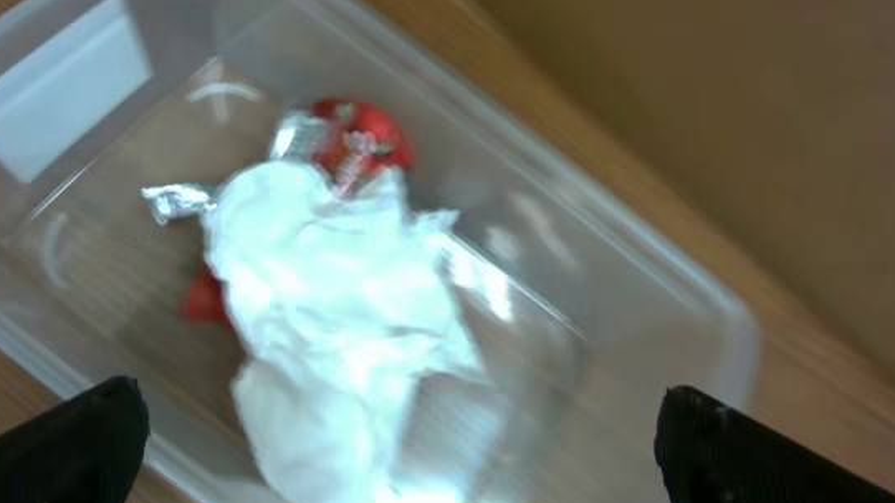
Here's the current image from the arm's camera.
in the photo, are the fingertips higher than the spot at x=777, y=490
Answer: Yes.
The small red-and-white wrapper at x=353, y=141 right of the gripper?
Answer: No.
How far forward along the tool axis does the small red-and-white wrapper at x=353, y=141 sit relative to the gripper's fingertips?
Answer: Only counting the approach direction, the small red-and-white wrapper at x=353, y=141 is forward of the fingertip plane by 190 millimeters.
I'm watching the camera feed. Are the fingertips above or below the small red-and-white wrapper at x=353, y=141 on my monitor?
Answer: In the photo, the fingertips are below the small red-and-white wrapper at x=353, y=141.
